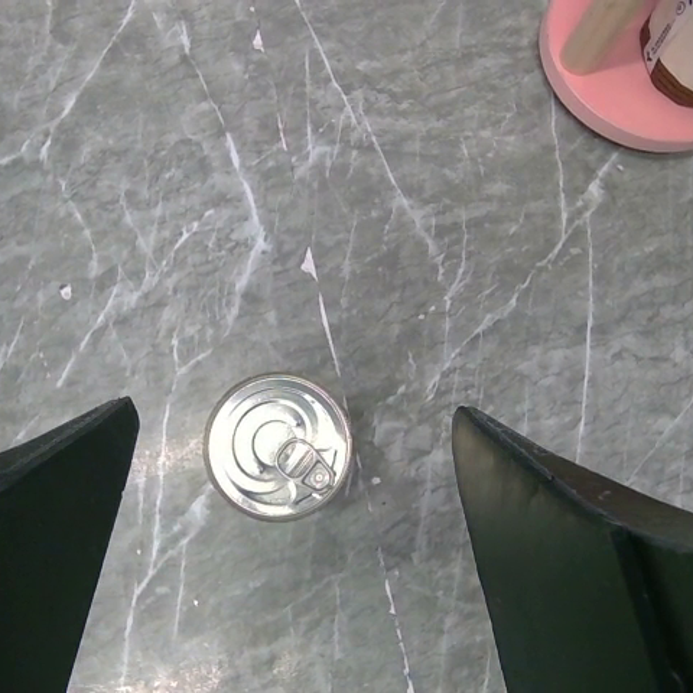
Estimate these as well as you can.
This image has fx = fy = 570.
The fingertips would come level with the metal can at [279, 448] after a forward move of 2.4 inches.
With the gripper as reference, the metal can at [279, 448] sits to the left.
